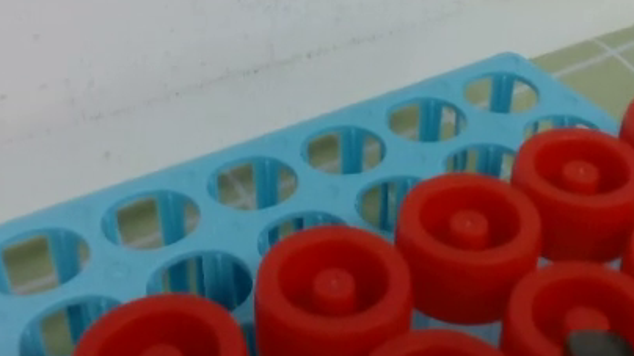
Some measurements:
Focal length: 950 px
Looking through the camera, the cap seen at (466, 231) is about 18.1 cm away.
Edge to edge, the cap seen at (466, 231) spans 2.5 cm.
